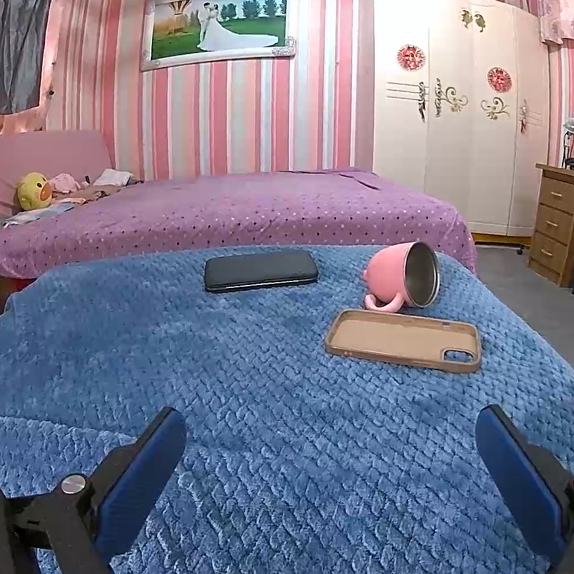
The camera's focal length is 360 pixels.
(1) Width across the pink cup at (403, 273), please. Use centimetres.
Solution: 7 centimetres
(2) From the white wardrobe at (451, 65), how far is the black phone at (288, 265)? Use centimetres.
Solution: 253 centimetres
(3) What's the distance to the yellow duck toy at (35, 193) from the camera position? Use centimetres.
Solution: 135 centimetres
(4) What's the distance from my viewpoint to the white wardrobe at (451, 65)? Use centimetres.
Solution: 204 centimetres
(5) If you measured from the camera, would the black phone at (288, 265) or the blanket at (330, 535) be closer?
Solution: the blanket
